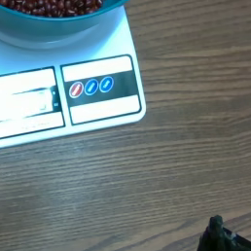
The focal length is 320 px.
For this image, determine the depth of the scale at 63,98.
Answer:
roughly 11 inches
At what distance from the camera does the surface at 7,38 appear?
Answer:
roughly 10 inches
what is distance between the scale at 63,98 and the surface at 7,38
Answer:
roughly 3 inches
